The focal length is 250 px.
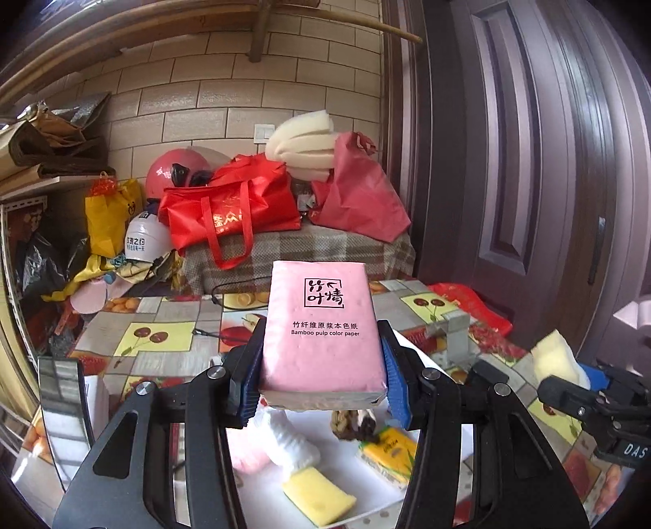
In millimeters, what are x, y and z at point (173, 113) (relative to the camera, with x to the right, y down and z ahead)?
(-600, -615, 736)

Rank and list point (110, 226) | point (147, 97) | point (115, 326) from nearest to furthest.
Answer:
point (115, 326), point (110, 226), point (147, 97)

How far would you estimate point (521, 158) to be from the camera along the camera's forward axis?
53.3 cm

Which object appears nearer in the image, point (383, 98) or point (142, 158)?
point (142, 158)

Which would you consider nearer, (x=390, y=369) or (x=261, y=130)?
(x=390, y=369)

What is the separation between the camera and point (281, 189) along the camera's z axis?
69.1cm

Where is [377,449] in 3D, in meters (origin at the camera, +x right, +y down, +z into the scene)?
(0.056, 0.187, 0.201)

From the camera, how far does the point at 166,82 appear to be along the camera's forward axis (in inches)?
26.45

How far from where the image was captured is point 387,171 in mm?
924

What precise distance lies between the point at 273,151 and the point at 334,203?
0.840 feet

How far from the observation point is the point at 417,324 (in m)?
0.50

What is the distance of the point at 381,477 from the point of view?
18.5cm

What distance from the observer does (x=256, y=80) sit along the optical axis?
79.8 centimetres

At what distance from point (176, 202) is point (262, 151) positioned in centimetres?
45.1

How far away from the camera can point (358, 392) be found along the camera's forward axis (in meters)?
0.08

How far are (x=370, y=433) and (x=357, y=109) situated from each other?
115.9cm

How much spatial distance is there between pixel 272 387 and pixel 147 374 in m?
0.36
